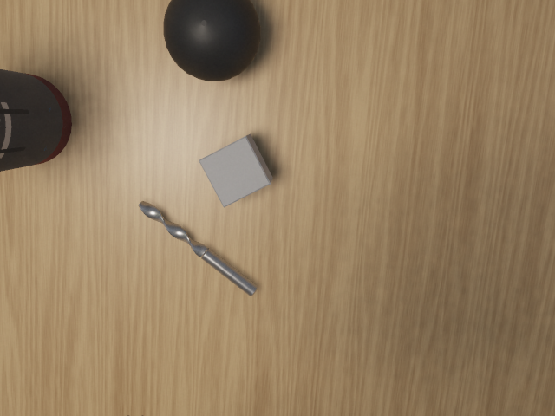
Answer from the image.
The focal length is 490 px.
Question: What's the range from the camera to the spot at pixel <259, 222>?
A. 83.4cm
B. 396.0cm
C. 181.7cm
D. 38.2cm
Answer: D. 38.2cm

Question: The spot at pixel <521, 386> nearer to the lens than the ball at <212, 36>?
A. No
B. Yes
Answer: A. No

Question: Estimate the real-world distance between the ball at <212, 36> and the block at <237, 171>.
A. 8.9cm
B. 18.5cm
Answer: A. 8.9cm

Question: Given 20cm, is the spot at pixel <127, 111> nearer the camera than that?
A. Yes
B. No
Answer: B. No

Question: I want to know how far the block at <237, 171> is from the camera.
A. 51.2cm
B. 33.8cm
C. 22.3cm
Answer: B. 33.8cm

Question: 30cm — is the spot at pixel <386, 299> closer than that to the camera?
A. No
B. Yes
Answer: A. No

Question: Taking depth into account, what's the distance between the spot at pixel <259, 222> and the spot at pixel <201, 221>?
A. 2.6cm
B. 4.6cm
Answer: B. 4.6cm

